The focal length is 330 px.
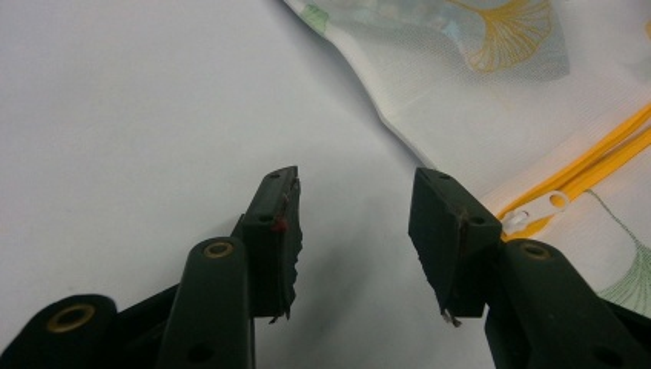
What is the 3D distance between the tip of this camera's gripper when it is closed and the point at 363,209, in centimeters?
3.2

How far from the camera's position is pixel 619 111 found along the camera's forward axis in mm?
166

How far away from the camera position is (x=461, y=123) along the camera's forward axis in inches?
6.32

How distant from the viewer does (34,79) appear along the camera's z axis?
168 mm

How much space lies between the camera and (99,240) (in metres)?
0.132

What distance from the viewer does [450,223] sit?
7.7 centimetres

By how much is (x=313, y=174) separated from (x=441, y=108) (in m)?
0.072

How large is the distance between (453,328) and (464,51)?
135 millimetres

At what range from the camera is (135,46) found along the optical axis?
7.06 inches

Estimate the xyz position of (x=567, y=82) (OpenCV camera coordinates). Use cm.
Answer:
(12.8, -5.4, 17.5)

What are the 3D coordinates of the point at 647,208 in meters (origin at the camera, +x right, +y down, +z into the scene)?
(0.138, 0.010, 0.142)

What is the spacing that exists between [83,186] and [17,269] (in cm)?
3.8

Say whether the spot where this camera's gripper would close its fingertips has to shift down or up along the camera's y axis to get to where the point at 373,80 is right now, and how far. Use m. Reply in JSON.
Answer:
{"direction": "up", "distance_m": 0.053}

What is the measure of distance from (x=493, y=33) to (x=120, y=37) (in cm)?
20.3

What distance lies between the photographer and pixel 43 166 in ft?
0.479

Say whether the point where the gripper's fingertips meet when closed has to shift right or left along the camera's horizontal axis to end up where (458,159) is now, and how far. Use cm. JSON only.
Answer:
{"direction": "right", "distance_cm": 5.1}

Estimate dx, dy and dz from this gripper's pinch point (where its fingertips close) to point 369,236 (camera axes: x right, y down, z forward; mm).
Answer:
(8, 19, 25)

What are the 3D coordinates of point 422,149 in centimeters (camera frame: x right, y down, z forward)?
(4.4, -1.6, 15.2)

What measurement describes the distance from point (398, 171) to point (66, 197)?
143 mm

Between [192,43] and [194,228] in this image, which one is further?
[192,43]

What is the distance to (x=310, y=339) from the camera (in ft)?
0.390

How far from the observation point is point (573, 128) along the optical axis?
16.1 centimetres

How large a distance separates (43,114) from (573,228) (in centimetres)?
24.5
